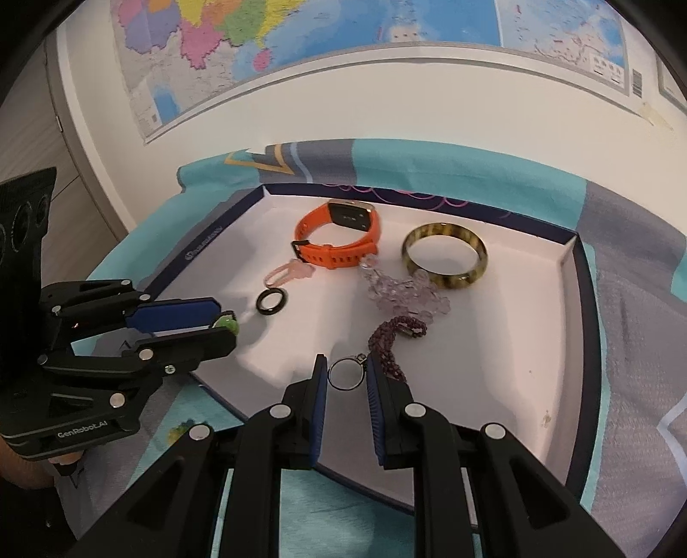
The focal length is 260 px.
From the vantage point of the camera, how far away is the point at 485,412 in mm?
107

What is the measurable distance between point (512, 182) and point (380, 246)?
0.15 meters

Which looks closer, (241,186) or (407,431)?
(407,431)

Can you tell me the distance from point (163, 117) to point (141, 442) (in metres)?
0.61

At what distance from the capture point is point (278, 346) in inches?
6.14

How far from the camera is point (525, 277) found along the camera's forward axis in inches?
6.01

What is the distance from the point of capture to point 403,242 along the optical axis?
182 millimetres

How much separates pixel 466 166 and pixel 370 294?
0.17m

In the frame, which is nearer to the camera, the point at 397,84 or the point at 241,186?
the point at 397,84

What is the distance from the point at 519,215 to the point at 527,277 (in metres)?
0.04

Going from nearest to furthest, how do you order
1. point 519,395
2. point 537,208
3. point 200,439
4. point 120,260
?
1. point 200,439
2. point 519,395
3. point 537,208
4. point 120,260

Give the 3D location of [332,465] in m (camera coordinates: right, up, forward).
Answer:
(-0.006, -0.079, 0.105)

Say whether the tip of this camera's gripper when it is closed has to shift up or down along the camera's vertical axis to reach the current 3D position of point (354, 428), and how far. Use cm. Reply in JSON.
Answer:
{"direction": "down", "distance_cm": 2.7}

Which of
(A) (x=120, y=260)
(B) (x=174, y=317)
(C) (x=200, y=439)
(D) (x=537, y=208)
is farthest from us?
(A) (x=120, y=260)

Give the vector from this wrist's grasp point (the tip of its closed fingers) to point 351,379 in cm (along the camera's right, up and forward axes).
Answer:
(0.2, -0.7, 0.5)

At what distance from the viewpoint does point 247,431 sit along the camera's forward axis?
6.7cm

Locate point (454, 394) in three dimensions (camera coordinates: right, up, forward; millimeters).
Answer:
(55, -49, 117)

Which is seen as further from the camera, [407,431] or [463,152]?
[463,152]

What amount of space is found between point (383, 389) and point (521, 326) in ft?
0.33

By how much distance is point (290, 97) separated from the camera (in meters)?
0.26

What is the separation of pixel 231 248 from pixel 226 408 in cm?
17.1

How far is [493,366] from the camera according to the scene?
0.397 ft

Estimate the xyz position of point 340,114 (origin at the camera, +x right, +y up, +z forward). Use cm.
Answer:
(-0.6, 21.4, 25.6)

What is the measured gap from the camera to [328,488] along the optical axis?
0.10 meters

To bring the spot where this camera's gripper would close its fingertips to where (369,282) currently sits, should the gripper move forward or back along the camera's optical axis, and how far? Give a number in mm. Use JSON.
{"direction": "forward", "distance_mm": 42}

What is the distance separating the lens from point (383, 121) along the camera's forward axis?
0.789 ft

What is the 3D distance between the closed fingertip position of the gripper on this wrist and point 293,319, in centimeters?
5.6
